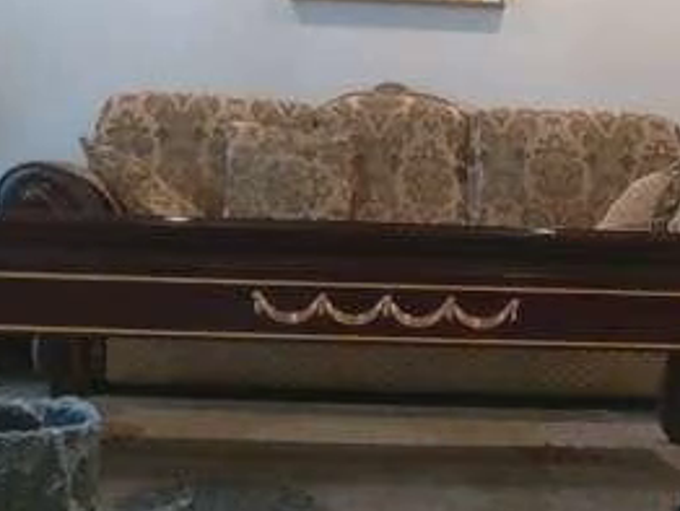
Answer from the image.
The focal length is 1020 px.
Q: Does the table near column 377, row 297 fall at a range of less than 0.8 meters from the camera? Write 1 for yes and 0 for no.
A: 0
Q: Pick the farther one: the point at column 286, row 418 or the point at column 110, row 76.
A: The point at column 110, row 76
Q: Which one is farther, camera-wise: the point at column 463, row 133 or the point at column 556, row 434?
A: The point at column 463, row 133
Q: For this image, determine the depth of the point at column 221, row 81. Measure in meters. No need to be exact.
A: 3.8 meters
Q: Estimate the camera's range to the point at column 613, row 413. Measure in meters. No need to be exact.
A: 2.9 meters
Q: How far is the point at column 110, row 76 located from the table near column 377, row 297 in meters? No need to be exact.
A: 2.4 meters
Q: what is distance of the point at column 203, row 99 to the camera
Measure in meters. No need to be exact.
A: 3.6 meters
